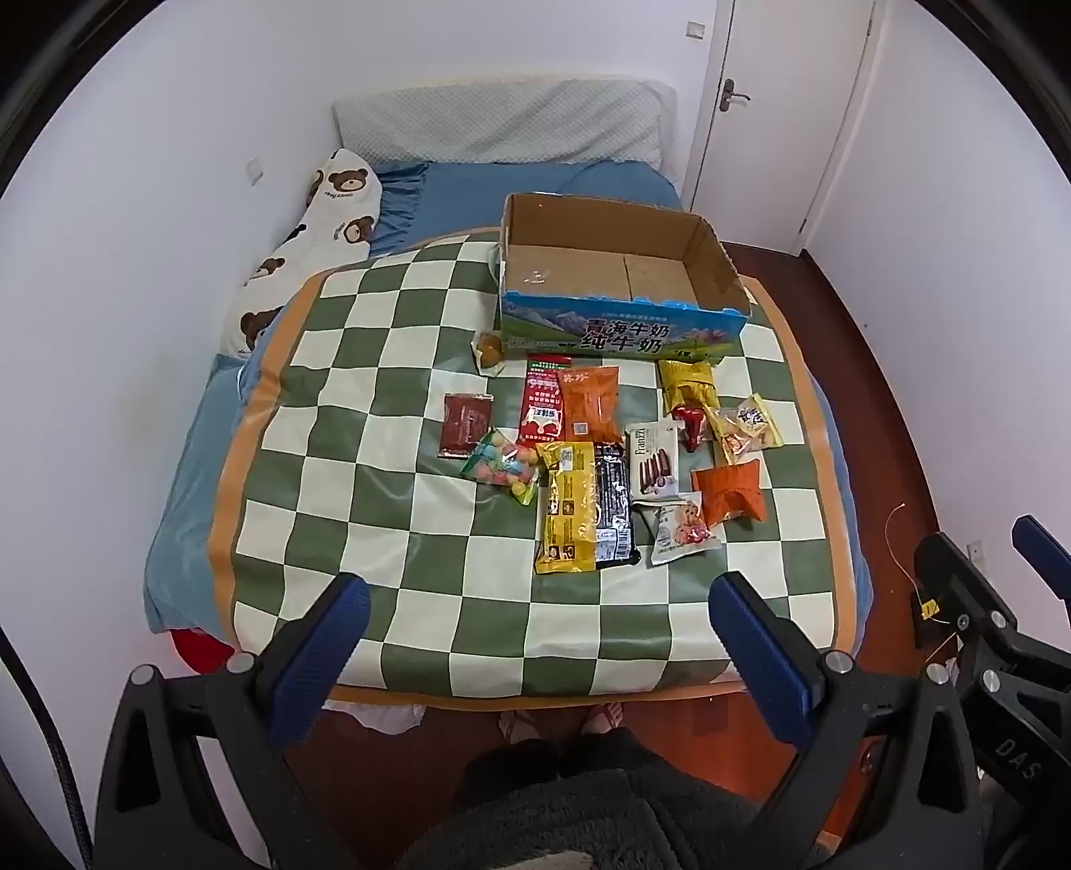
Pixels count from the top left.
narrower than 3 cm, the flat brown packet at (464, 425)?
no
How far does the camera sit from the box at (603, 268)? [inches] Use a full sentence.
Looking through the camera, the box at (603, 268) is about 25.6 in away.
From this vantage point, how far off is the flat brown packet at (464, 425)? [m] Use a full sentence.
Along the camera's viewing axis, the flat brown packet at (464, 425) is 0.528 m out.
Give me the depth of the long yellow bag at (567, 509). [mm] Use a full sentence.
The distance from the camera to the long yellow bag at (567, 509) is 471 mm.
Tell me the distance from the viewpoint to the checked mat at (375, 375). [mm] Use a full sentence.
The estimated depth of the checked mat at (375, 375) from the camera is 554 mm.
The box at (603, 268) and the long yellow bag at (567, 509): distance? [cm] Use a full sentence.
The box at (603, 268) and the long yellow bag at (567, 509) are 42.7 cm apart.
